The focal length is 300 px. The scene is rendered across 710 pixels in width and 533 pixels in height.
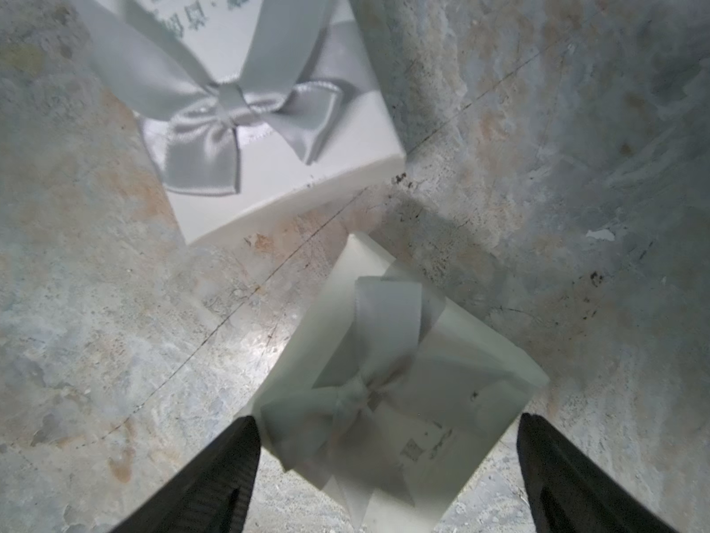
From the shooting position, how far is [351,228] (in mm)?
127

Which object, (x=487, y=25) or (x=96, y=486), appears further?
(x=96, y=486)

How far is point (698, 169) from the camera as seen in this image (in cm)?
10.8

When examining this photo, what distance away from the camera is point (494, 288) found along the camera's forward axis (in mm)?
122

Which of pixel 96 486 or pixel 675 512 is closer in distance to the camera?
pixel 675 512

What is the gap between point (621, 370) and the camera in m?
0.119

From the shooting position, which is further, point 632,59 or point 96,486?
point 96,486

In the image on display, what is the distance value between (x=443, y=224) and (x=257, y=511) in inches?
5.90

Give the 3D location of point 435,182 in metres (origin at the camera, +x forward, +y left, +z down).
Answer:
(0.122, -0.034, -0.032)

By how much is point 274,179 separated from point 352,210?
3.8 centimetres

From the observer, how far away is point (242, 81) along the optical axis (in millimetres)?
89

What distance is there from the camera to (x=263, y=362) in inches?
5.44

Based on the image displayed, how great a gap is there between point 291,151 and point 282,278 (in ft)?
0.181

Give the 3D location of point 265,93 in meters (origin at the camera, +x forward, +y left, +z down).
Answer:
(0.089, 0.025, -0.047)

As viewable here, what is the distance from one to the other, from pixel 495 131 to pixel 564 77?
0.107ft

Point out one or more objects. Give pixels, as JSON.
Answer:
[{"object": "white box", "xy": [391, 392]}]

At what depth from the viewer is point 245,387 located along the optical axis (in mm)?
140

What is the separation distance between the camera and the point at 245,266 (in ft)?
0.443
